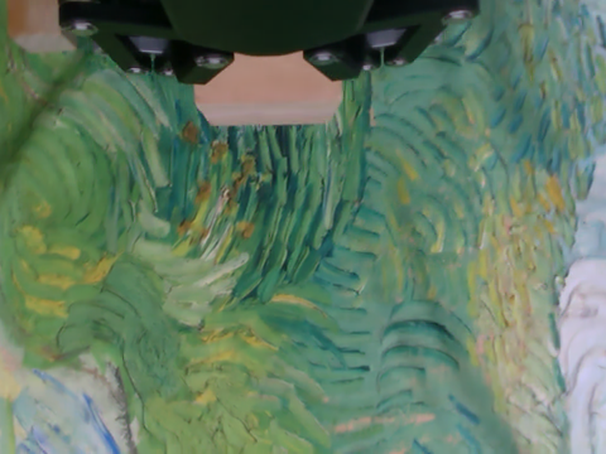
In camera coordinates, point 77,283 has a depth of 34 cm.
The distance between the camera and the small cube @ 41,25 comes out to 31 cm.
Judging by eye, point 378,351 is 35 cm from the camera.
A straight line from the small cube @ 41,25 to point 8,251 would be 14 cm long.
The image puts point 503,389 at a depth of 36 cm.
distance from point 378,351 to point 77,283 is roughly 19 cm
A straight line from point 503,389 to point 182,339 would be 20 cm long.
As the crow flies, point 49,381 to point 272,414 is 14 cm.
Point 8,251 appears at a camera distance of 34 cm.
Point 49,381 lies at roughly 34 cm from the camera.
